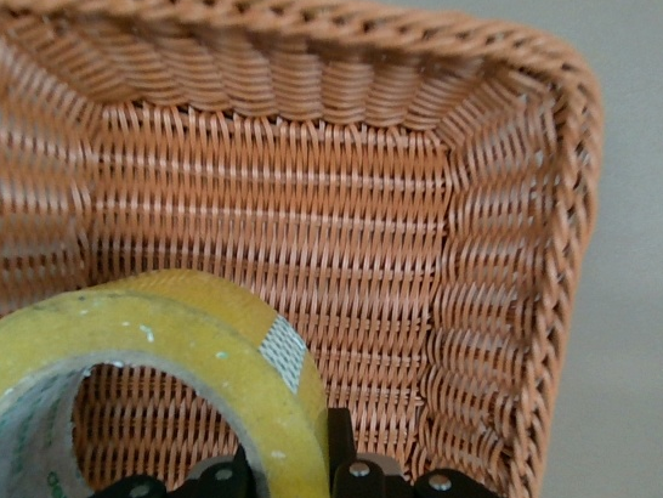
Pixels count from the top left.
Prompt: At which pixel can you see the basket, and how far away, in inches?
Response: <341, 214>, 8.7 in

Prompt: Say the depth of the spot at pixel <548, 208>. Give it in inches.
Response: 7.0

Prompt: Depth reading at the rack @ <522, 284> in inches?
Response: Not visible.

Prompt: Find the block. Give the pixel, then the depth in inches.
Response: Not in the image.

